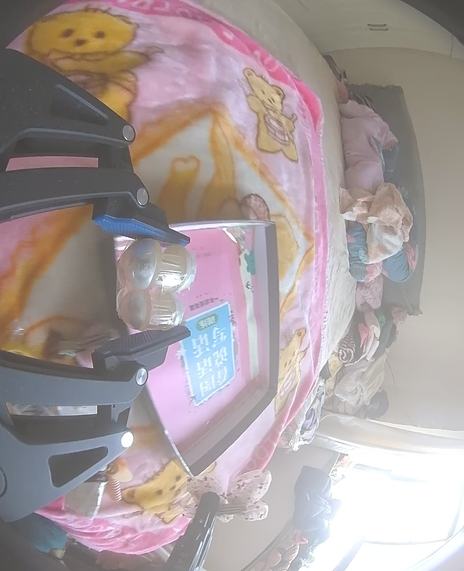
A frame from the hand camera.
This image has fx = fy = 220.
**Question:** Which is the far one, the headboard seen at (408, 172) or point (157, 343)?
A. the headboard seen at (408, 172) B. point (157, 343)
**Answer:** A

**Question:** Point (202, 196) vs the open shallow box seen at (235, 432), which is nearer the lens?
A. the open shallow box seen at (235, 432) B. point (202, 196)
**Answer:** B

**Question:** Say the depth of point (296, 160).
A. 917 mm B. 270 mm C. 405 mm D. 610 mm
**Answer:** C

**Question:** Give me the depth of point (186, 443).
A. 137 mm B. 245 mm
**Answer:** B

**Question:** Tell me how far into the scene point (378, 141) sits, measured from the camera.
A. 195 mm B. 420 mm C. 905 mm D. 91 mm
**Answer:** C

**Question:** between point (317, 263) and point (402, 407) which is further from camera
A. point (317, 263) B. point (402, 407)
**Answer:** B

